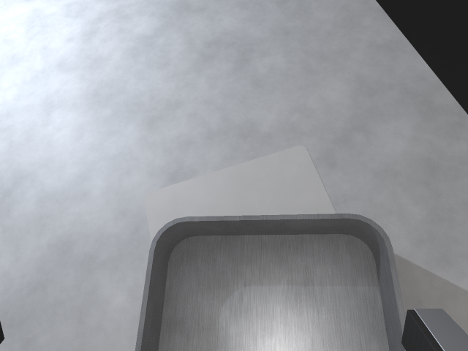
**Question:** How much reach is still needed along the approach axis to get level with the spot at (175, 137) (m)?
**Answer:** 0.413 m

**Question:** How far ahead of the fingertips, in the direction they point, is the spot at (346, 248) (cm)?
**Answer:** 27.3 cm

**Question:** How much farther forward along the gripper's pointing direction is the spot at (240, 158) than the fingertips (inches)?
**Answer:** 14.8 in

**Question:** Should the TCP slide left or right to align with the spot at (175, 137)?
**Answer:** left

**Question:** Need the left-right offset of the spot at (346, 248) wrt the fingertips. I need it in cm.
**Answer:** right 13.1 cm

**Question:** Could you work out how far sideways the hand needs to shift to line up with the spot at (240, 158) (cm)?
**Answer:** right 1.2 cm

